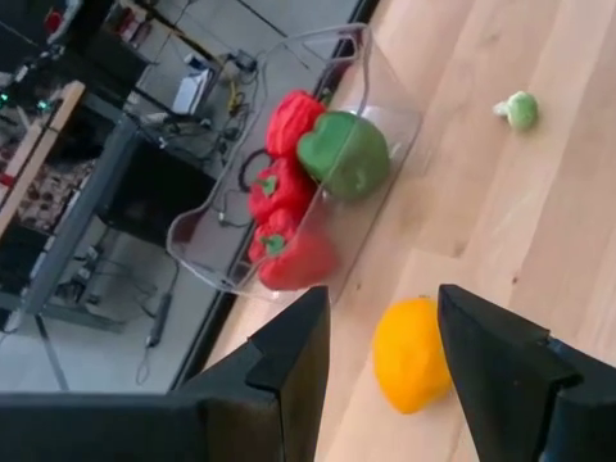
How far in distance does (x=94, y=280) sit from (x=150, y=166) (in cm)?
97.9

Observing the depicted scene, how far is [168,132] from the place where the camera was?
302.5cm

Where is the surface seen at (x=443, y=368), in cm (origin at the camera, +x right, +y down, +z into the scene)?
(8.7, 8.9, 25.9)

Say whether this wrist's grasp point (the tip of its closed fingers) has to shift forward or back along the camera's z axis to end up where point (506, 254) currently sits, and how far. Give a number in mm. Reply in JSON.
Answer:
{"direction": "forward", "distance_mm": 184}

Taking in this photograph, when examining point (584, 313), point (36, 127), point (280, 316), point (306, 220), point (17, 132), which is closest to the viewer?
point (280, 316)

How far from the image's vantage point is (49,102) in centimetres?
253.1

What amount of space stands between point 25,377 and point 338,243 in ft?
13.392

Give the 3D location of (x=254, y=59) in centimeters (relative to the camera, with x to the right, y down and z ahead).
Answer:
(-37.2, -121.7, 299.8)

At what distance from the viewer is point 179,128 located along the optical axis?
3074 mm

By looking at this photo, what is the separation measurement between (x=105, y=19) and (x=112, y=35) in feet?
0.660

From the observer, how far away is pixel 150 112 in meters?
3.079

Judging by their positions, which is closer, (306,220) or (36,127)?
(306,220)

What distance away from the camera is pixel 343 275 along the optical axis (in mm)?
397

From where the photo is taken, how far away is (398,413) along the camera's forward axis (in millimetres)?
302

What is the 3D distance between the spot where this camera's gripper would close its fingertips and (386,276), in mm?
258

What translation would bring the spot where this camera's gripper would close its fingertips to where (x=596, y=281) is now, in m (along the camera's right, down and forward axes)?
(0.162, 0.012, 0.137)

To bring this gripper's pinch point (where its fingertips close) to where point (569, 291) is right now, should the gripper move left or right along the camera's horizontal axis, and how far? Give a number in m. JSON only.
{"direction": "right", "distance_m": 0.149}

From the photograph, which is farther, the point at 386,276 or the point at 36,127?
the point at 36,127

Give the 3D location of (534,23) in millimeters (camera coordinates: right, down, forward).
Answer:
(205, -187, 359)

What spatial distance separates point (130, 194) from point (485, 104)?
2.313 m

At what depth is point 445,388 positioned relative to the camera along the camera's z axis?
0.870ft

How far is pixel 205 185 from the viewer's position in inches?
101.85

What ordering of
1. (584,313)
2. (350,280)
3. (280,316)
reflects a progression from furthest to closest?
(350,280) → (584,313) → (280,316)

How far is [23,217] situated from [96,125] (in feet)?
2.213

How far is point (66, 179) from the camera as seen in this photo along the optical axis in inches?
100.26

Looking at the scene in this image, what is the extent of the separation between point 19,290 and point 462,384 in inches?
117.43

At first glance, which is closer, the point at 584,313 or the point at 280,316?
the point at 280,316
